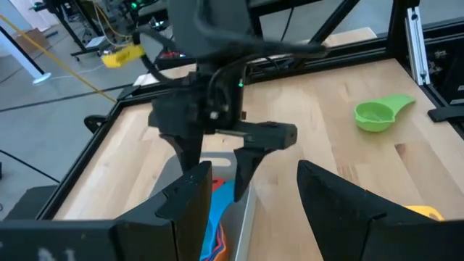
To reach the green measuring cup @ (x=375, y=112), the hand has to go right.
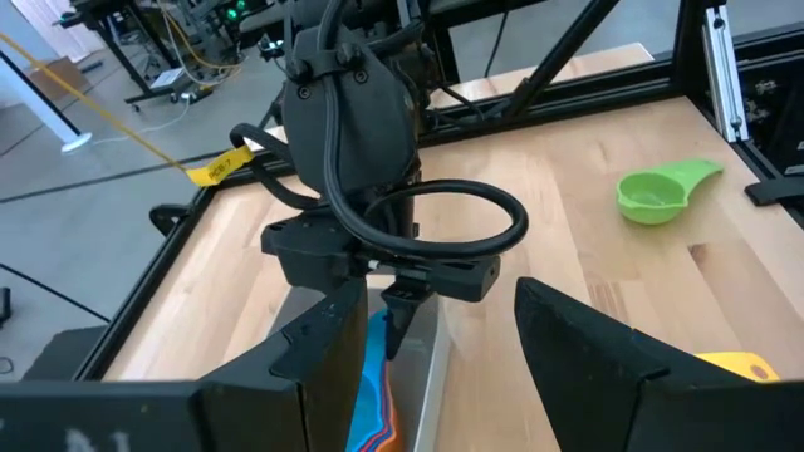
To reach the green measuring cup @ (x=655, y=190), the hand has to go right.
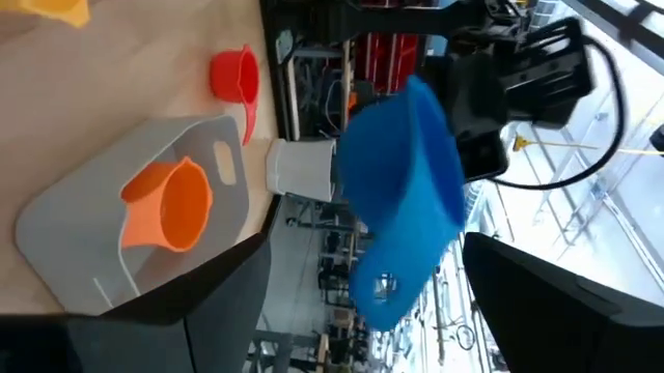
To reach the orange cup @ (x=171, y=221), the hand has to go left.
